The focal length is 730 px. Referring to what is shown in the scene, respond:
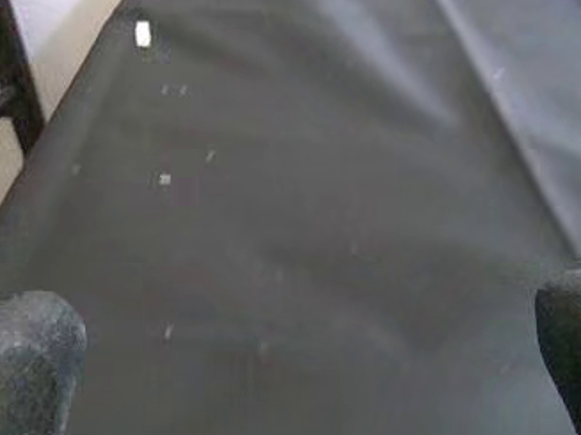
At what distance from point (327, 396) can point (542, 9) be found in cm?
33.7

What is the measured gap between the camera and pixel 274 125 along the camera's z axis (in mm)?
317

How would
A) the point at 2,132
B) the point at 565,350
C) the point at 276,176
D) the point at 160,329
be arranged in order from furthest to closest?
the point at 2,132 → the point at 276,176 → the point at 160,329 → the point at 565,350

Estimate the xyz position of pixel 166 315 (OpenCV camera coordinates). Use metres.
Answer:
(-0.038, 0.030, 0.220)

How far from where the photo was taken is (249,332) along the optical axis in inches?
8.54

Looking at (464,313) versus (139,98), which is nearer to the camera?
(464,313)

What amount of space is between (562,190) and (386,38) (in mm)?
144

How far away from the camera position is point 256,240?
0.831 feet

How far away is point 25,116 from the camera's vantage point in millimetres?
751

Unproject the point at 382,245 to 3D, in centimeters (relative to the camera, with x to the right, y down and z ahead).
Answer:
(3.2, 1.0, 25.7)

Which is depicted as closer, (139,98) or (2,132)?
(139,98)

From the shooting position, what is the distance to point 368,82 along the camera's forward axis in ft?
1.16

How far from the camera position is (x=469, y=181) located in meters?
0.29

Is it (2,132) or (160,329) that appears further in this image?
(2,132)

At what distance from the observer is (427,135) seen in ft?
1.05

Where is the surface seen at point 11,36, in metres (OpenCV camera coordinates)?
(-0.273, -0.178, 0.702)

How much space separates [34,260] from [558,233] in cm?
18.6

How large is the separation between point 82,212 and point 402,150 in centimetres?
13.4

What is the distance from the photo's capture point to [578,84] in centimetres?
37.5

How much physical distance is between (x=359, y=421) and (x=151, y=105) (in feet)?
0.60

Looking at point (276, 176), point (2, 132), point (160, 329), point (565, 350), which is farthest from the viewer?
point (2, 132)

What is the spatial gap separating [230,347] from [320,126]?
0.14 m

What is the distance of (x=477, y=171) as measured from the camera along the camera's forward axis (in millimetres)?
301
